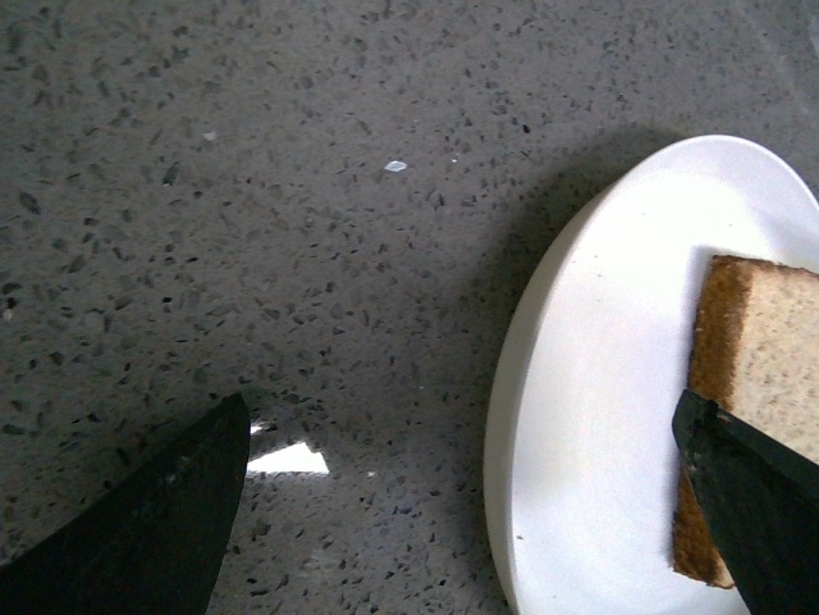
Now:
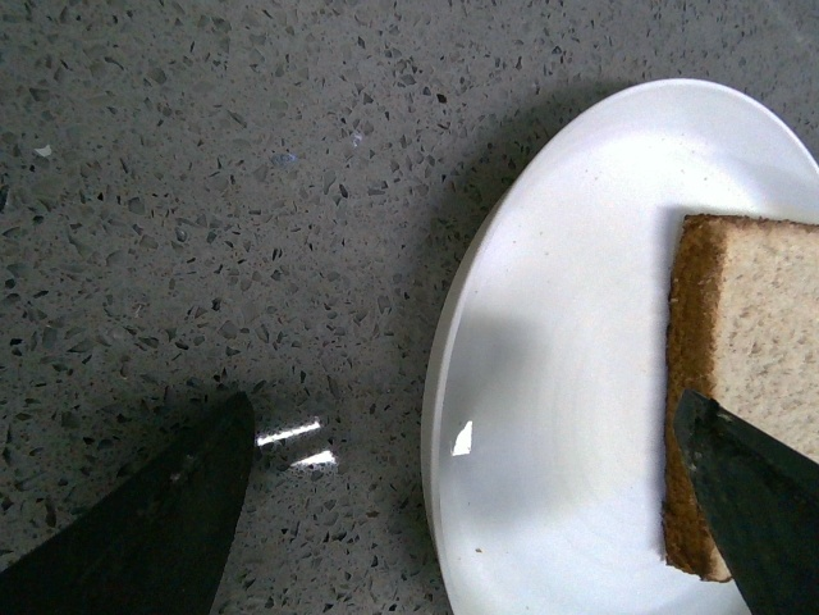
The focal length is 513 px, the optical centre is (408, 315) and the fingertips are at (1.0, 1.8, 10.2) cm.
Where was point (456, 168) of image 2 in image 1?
[532, 191]
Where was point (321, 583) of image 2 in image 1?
[387, 552]
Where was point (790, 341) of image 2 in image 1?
[797, 376]
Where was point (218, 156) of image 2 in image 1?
[345, 157]
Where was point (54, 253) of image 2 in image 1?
[206, 225]
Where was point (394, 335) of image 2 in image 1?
[469, 332]
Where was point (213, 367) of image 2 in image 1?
[321, 342]
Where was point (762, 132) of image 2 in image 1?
[784, 189]
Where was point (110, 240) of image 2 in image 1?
[252, 219]
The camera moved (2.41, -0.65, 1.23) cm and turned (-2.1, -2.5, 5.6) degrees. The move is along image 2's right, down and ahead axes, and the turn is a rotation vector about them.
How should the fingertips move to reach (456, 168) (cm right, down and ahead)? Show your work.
In image 1: (532, 191)
Lens distortion: small
Corrected for the turn = (532, 191) rotated by (2.1, 2.5, -5.6) degrees = (543, 157)
Shift in x = 543 − 456 = 87 px
Pixels from centre = 543 − 408 = 135 px
Depth = (focal length × move right − pixels from centre × move ahead) ÷ shift = (513 × 2.41 − 135 × 1.23) ÷ 87 = (1236.33 − 166.05) ÷ 87 = 1070.28 ÷ 87 = 12.3 cm
Right of the camera = (x − centre x) × depth ÷ focal length = (456 − 408) × 12.3 ÷ 513 = 1.2 cm
Down from the camera = (y − centre y) × depth ÷ focal length = (168 − 315) × 12.3 ÷ 513 = -3.5 cm
From the fingertips = (right, down, depth) − fingertips = (1.2, -3.5, 12.3) − (1.0, 1.8, 10.2) = (0.2, -5.3, 2.1) cm
If I closed now, would that point be between the fingertips? no
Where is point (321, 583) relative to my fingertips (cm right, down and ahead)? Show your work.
In image 1: (387, 552)
Lens distortion: small
Corrected for the turn = (387, 552) rotated by (2.1, 2.5, -5.6) degrees = (431, 529)
Shift in x = 431 − 321 = 110 px
Pixels from centre = 431 − 408 = 23 px
Depth = (focal length × move right − pixels from centre × move ahead) ÷ shift = (513 × 2.41 − 23 × 1.23) ÷ 110 = (1236.33 − 28.29) ÷ 110 = 1208.04 ÷ 110 = 11.0 cm
Right of the camera = (x − centre x) × depth ÷ focal length = (321 − 408) × 11.0 ÷ 513 = -1.9 cm
Down from the camera = (y − centre y) × depth ÷ focal length = (583 − 315) × 11.0 ÷ 513 = 5.7 cm
From the fingertips = (right, down, depth) − fingertips = (-1.9, 5.7, 11.0) − (1.0, 1.8, 10.2) = (-2.9, 3.9, 0.8) cm
If I closed now, would that point be between the fingertips? no
